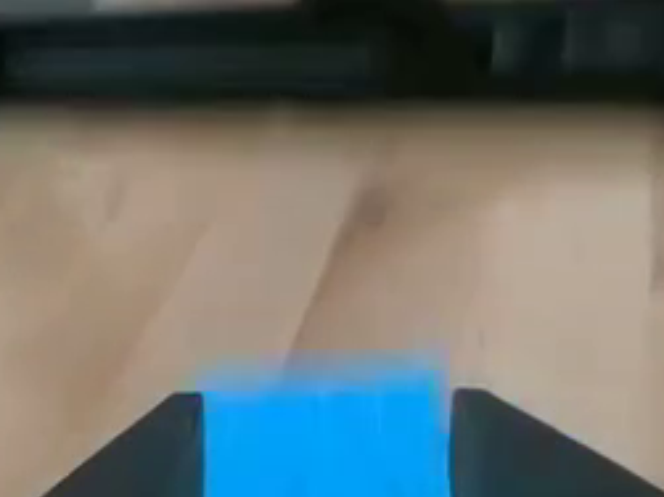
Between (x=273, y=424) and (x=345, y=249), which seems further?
(x=345, y=249)

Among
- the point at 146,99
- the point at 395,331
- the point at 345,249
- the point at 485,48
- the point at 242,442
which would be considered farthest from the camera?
the point at 146,99

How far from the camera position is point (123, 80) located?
13.82 inches

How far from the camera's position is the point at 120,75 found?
0.35 m

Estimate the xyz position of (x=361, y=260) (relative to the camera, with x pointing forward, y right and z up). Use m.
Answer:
(0.264, 0.008, -0.004)

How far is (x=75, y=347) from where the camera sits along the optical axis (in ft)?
0.83

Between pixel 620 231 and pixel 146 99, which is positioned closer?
pixel 620 231

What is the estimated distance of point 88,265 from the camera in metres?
0.28

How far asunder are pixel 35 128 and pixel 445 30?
17.7cm

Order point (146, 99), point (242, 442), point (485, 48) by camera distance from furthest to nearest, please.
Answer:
point (146, 99), point (485, 48), point (242, 442)

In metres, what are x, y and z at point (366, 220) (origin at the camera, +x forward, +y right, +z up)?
(0.279, 0.010, 0.009)

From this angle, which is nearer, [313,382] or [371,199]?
[313,382]

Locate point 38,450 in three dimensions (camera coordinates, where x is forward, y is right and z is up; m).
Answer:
(0.223, -0.079, -0.055)

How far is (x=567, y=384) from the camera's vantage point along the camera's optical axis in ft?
0.71

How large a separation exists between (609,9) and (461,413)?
255 mm

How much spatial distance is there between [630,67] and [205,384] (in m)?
0.17

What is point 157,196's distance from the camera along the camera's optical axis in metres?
0.31

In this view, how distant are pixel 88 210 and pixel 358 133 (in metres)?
0.10

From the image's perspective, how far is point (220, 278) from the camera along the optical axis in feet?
0.88

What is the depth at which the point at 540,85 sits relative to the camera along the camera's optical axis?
0.30 meters

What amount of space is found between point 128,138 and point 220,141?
0.135ft

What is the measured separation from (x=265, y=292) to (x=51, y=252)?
0.08 meters

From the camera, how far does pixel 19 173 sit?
1.096 ft
